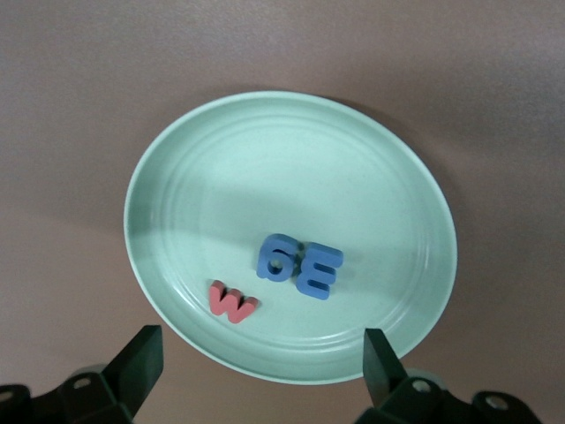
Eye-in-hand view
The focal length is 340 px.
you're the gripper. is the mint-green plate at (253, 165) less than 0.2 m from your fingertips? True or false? True.
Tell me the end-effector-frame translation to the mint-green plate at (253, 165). Left: 0.009 m, up: 0.088 m and forward: 0.050 m.
